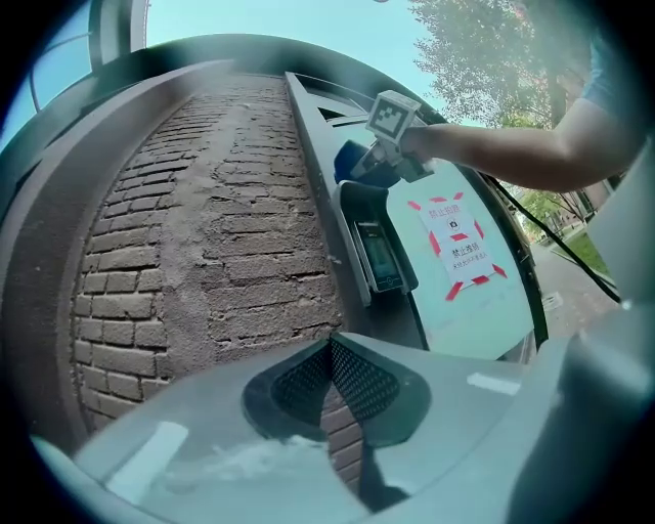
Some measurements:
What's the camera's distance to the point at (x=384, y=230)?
35.1 centimetres.
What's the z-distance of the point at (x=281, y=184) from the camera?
49.8 centimetres.
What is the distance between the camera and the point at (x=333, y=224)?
37.1 centimetres.
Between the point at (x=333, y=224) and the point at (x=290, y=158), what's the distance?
44.2 centimetres.
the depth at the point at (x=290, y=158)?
58.0 centimetres.
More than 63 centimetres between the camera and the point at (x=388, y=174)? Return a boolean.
False
